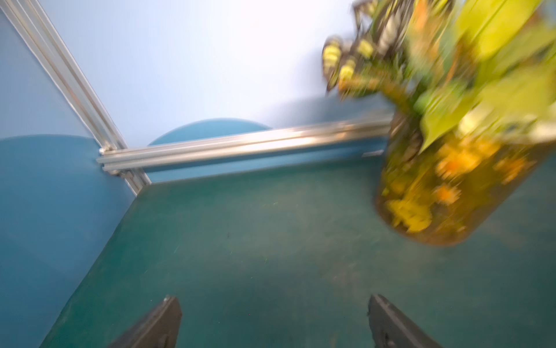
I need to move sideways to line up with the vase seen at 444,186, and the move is 19.9 centimetres right.
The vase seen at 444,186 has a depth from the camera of 22.6 centimetres.
